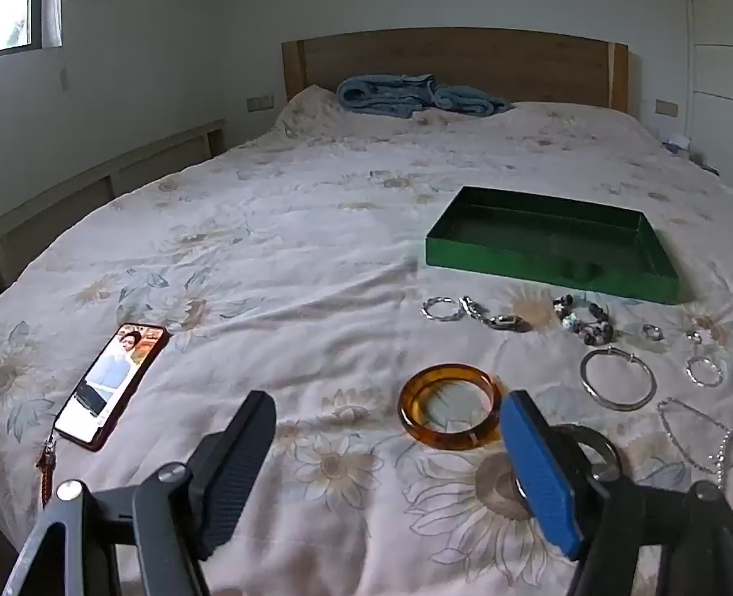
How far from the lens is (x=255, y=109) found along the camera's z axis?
2.006 metres

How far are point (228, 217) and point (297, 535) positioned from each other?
1.875 feet

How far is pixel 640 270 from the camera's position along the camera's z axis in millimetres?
401

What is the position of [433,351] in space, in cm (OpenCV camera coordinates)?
(5.6, 4.6, 32.2)

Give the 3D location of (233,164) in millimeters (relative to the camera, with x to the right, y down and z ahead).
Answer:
(-411, -405, 1084)

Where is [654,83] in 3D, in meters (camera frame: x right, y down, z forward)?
(1.619, -1.224, 1.477)

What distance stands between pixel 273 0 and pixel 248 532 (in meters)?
2.354

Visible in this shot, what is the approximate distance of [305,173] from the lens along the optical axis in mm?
903

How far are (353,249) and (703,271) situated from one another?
0.485 meters

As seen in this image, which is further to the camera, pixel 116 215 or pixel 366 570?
pixel 116 215

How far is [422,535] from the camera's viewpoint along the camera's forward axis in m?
0.193

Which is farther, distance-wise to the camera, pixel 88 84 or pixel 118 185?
pixel 118 185

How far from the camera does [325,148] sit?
118.5 centimetres

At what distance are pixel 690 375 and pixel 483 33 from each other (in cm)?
192.4

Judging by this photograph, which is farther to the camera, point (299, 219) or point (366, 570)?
point (299, 219)

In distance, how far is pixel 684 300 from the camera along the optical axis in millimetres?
333

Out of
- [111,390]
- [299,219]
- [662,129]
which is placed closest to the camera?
[111,390]

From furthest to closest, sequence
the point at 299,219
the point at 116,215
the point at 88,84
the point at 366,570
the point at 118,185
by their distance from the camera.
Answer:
the point at 118,185
the point at 88,84
the point at 116,215
the point at 299,219
the point at 366,570

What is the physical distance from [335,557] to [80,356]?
0.364m

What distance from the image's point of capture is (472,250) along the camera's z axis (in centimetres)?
41.2

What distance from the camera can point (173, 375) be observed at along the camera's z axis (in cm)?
32.6

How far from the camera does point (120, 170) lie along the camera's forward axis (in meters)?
1.333

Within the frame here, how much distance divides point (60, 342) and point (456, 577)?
493mm
